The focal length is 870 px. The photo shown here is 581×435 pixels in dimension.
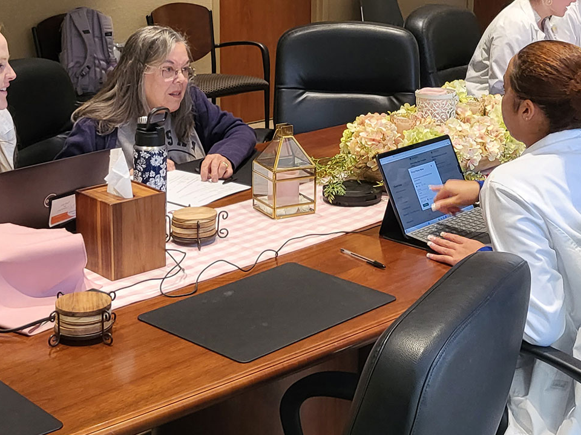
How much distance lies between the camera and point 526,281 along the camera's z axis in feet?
3.83

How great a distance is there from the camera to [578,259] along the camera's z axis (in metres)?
1.60

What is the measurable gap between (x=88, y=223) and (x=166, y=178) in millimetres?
389

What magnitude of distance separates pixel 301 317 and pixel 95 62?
131 inches

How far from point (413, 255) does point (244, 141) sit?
91 centimetres

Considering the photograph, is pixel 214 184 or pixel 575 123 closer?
pixel 575 123

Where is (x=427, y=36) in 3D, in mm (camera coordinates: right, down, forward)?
(598, -791, 3761)

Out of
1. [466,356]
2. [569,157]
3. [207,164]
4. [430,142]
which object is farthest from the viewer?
[207,164]

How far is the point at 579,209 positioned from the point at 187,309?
758 millimetres

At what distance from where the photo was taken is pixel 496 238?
1.59 m

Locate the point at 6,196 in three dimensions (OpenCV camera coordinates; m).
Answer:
(-0.56, -0.04, 1.74)

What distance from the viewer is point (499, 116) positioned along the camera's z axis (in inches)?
93.9

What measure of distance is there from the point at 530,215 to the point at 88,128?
146 centimetres

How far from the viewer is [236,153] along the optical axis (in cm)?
253

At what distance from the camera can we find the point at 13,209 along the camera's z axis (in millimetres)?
1765

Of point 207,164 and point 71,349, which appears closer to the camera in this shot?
point 71,349

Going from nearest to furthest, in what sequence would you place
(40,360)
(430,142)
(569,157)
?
1. (40,360)
2. (569,157)
3. (430,142)

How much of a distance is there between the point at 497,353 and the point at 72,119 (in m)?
1.89

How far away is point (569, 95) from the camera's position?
1.62 m

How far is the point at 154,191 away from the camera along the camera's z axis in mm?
1733

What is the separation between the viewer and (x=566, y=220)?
1598 mm

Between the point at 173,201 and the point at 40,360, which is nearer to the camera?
the point at 40,360

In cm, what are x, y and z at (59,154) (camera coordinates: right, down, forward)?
(-68, -19, 259)
